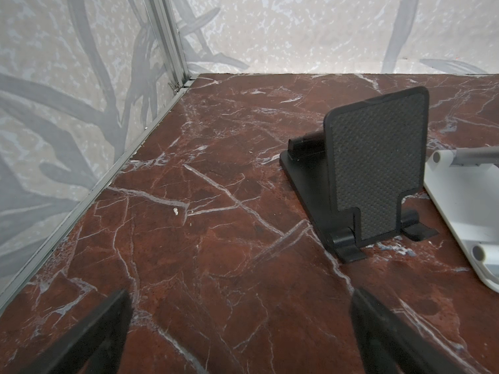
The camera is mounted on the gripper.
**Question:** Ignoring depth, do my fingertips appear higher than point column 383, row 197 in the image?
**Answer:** No.

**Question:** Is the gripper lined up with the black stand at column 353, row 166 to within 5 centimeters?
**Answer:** No.

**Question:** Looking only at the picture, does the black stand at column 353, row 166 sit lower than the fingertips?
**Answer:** No.

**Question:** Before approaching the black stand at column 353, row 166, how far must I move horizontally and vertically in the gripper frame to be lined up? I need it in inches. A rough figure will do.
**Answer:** You'd move 3 inches right and 1 inch up.

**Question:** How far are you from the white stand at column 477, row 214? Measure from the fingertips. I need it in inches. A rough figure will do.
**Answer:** About 8 inches from the white stand at column 477, row 214.

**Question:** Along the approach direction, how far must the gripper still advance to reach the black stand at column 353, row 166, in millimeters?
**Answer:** 66 millimeters forward.

